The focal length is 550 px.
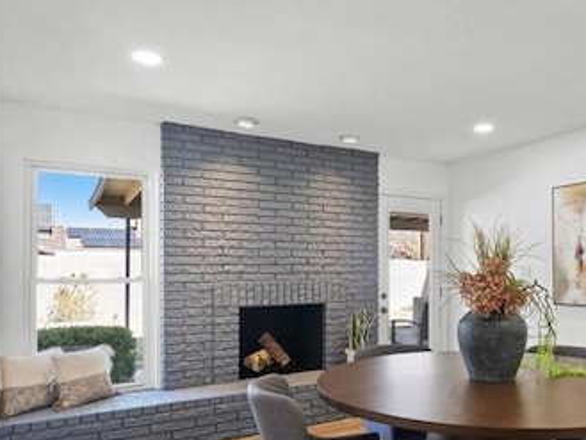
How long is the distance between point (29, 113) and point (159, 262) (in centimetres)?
136

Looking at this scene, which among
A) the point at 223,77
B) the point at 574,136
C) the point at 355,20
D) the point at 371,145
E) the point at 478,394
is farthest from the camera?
the point at 371,145

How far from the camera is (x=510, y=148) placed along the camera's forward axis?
5041 millimetres

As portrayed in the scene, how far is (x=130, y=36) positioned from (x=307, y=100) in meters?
1.26

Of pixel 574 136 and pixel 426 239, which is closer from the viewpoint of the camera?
pixel 574 136

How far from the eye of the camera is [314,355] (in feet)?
16.9

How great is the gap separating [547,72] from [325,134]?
82.1 inches

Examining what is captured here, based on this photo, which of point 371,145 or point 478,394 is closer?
point 478,394

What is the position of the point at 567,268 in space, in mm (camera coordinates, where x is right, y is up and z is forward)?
(2288, -393, 4273)

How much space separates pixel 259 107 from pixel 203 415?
2.28m

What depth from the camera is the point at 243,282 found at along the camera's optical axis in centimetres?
478

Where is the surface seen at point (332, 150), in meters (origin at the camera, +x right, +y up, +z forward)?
(0.40, 0.65, 5.28)

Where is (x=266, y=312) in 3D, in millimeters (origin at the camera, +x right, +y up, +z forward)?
(-220, -859, 5130)

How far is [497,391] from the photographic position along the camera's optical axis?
1938 millimetres

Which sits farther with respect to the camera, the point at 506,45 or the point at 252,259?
the point at 252,259

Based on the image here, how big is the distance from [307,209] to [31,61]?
2397 mm

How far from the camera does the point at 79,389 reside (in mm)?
4001

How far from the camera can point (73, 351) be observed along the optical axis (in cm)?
433

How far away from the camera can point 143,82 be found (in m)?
3.70

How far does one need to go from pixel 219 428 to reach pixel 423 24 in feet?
10.3

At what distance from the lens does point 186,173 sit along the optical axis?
4.68 m

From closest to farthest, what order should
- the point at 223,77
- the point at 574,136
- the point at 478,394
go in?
the point at 478,394
the point at 223,77
the point at 574,136

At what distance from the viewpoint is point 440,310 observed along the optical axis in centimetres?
569
